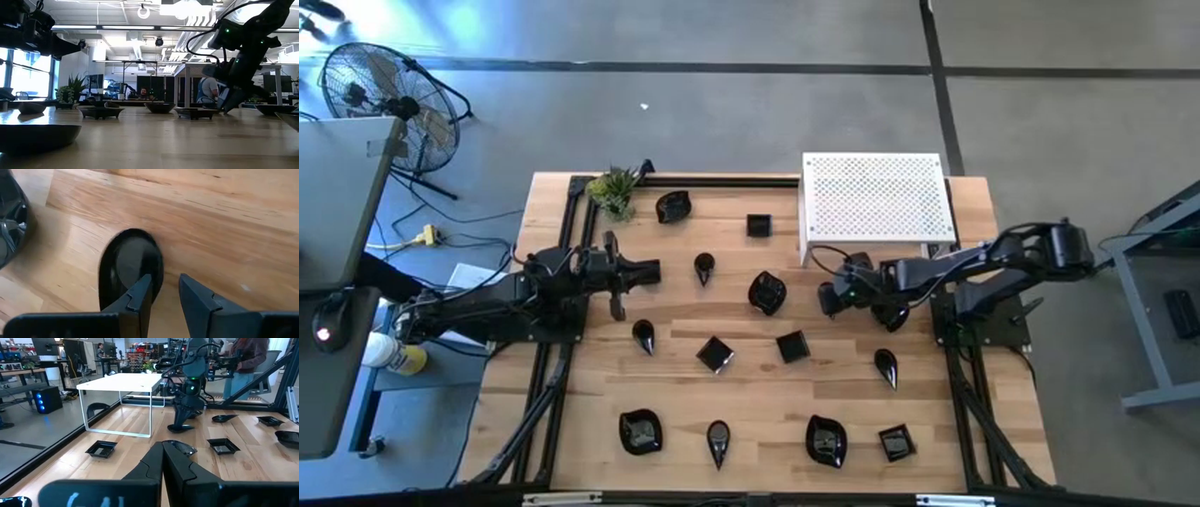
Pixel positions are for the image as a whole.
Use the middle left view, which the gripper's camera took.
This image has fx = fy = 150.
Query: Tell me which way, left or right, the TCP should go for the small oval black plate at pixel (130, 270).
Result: left
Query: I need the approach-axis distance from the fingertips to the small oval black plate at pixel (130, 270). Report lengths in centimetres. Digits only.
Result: 1.2
